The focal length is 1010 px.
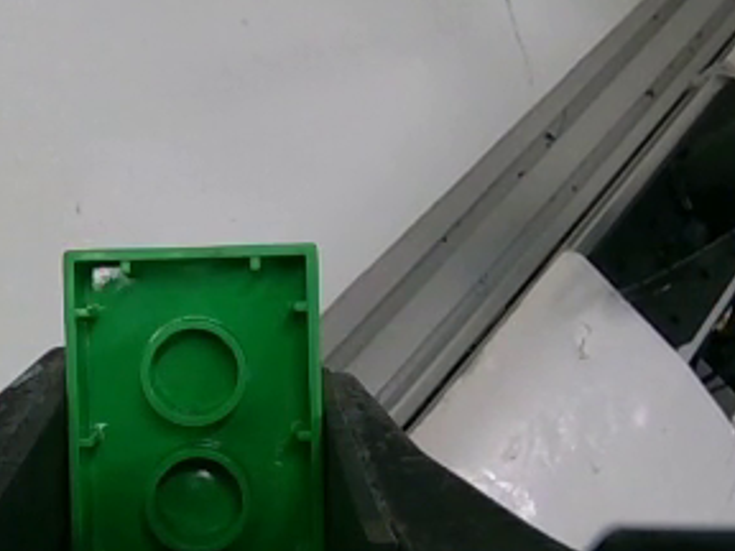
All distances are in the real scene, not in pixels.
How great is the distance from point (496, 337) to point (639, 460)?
9.4 centimetres

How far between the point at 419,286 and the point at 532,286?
59 mm

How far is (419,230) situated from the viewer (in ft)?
1.709

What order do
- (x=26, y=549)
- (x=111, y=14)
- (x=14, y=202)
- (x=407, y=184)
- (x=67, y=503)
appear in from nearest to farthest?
1. (x=26, y=549)
2. (x=67, y=503)
3. (x=14, y=202)
4. (x=111, y=14)
5. (x=407, y=184)

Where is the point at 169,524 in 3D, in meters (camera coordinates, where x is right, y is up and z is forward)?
(-0.025, -0.031, 0.123)

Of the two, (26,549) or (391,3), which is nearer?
(26,549)

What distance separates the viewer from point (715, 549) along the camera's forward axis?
3.6 centimetres

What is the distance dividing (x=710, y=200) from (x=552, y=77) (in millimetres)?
113

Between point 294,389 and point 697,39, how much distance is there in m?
0.636

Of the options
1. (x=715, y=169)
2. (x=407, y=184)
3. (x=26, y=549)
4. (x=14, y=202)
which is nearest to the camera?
(x=26, y=549)

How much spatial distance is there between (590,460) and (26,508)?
1.405 ft

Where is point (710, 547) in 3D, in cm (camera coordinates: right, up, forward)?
(1.2, -0.9, 3.6)

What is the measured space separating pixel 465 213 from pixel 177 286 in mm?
423

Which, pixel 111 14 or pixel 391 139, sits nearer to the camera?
pixel 111 14

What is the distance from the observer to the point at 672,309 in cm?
56.0

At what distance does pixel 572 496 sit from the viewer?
19.22 inches

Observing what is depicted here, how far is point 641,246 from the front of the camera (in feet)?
1.856

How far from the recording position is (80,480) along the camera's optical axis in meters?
0.120

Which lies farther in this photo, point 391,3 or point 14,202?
point 391,3

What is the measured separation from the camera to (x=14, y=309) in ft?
1.329

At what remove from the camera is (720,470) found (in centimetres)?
54.0

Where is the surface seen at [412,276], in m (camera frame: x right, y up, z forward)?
(0.021, -0.001, 0.511)

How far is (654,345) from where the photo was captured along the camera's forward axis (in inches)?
21.44
